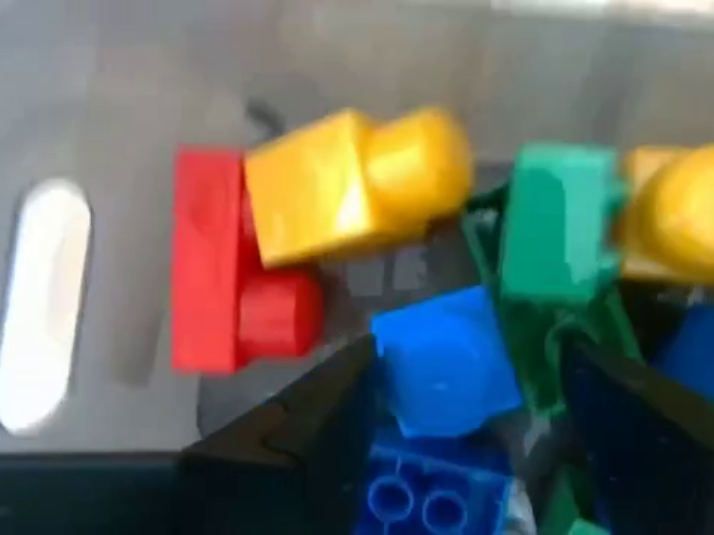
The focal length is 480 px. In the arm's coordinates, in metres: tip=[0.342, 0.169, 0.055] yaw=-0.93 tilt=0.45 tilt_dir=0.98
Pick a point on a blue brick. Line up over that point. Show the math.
Blue brick: at (444, 361)
Spot straight below the gripper: (468, 351)
Error right in the image ≈ -0.005 m
Error up in the image ≈ -0.001 m
Image right, in the arm's axes = (cos(yaw), sin(yaw)) = (cos(-0.93), sin(-0.93)) = (0.598, -0.802)
Image up, in the arm's axes = (-sin(yaw), cos(yaw)) = (0.802, 0.598)
Move = error right * image right + error up * image up = -0.005 * (0.598, -0.802) + (-0.001) * (0.802, 0.598) = (-0.004, 0.003) m
Goal = tip + move = (0.342, 0.169) + (-0.004, 0.003) = (0.338, 0.172) m
Length of the move = sqrt((-0.004)^2 + 0.003^2) = 0.005 m
Lined up to begin with (within 0.02 m)? 0.005 < 0.02, so yes
